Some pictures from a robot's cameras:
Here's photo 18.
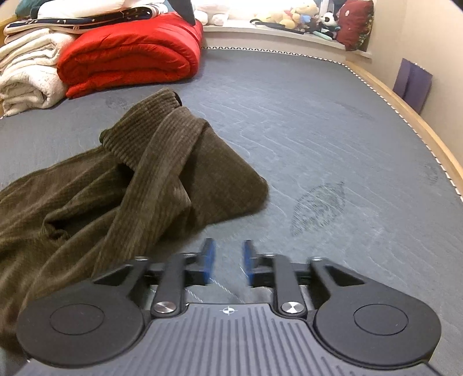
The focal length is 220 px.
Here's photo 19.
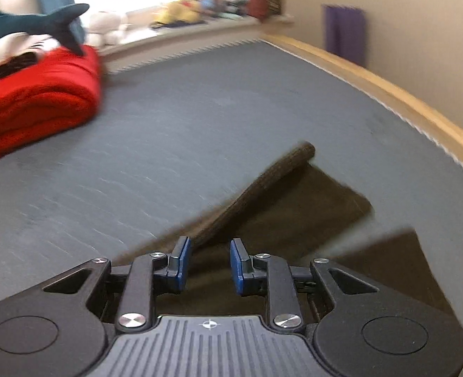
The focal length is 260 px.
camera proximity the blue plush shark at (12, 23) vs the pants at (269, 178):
The pants
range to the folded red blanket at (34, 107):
25 inches
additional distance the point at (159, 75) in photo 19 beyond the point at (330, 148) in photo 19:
19 inches
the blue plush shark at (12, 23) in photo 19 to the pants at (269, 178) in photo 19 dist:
42 inches
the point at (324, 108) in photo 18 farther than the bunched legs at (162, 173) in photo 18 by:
12 inches
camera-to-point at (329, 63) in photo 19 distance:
33 inches
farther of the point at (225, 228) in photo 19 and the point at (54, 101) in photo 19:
The point at (54, 101) in photo 19
